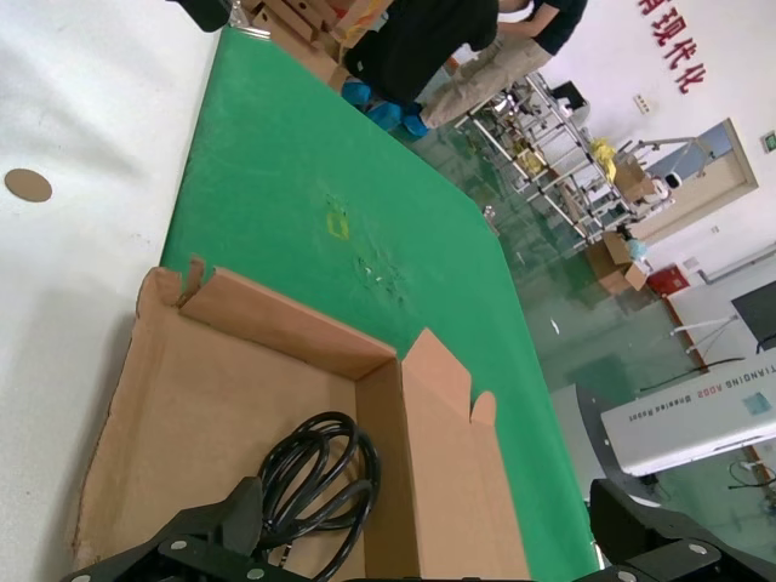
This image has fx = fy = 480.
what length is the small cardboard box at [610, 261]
Around 23.6 in long.
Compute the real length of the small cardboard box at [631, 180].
Roughly 15.9 in.
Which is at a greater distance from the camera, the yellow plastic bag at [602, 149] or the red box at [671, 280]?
That's the red box.
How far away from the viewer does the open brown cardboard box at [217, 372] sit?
It's about 13.1 in away.
